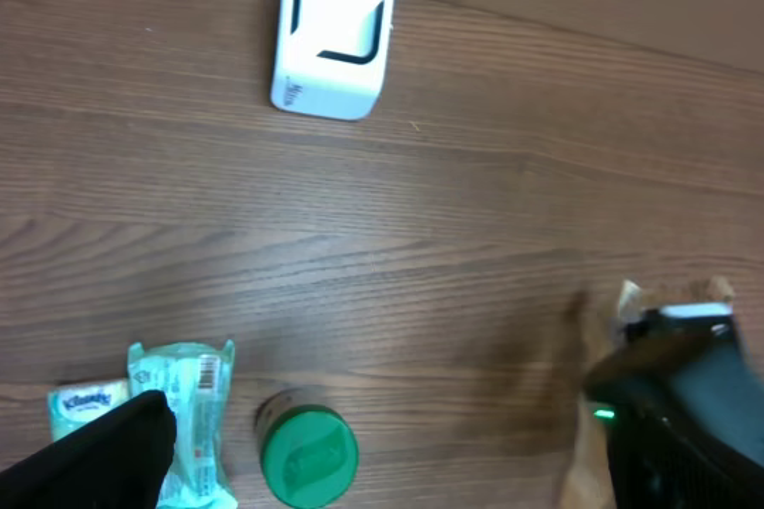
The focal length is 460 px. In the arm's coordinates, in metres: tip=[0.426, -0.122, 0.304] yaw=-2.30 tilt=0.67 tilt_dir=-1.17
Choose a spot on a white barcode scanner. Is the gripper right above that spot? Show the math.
White barcode scanner: at (334, 30)
Where the gripper would land: (252, 342)
Gap right in the image ≈ 0.045 m
Gap up in the image ≈ 0.247 m
Image right, in the arm's axes = (cos(yaw), sin(yaw)) = (cos(-2.30), sin(-2.30)) = (-0.666, -0.746)
Image up, in the arm's axes = (-sin(yaw), cos(yaw)) = (0.746, -0.666)
Move = gap right × image right + gap up × image up = 0.045 × (-0.666, -0.746) + 0.247 × (0.746, -0.666) = (0.154, -0.198) m
Goal = tip + move = (0.426, -0.122) + (0.154, -0.198) = (0.580, -0.320) m
Length of the move = √(0.154² + (-0.198)²) = 0.251 m
Lined up (within 0.02 m)? 0.251 ≥ 0.02, so no
